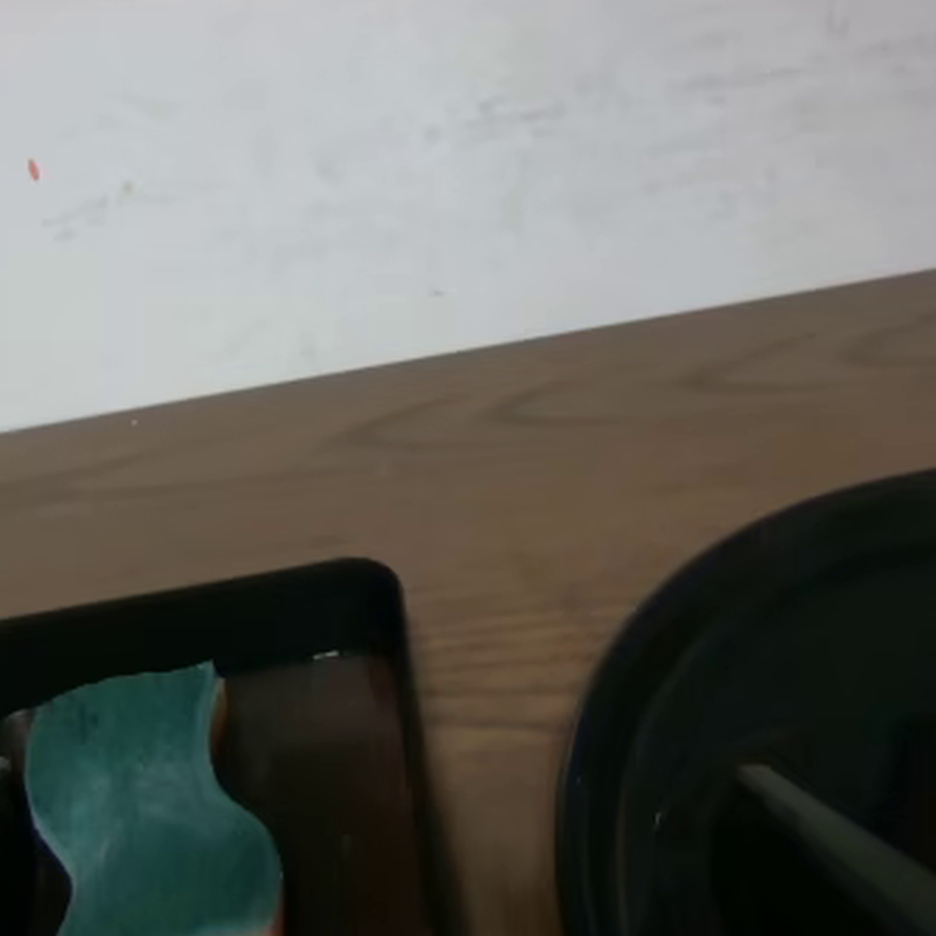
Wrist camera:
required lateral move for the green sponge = left
